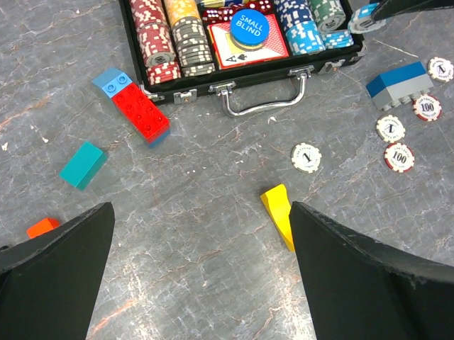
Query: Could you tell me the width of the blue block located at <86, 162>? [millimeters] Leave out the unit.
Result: 31
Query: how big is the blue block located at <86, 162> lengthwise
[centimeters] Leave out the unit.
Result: 5.0
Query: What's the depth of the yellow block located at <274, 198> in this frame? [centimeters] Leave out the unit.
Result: 35.6
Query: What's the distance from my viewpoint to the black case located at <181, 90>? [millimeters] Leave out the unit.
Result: 363
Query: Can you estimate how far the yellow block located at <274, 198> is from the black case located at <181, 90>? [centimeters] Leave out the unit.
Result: 16.8
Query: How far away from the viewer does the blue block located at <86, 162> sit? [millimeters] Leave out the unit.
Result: 346
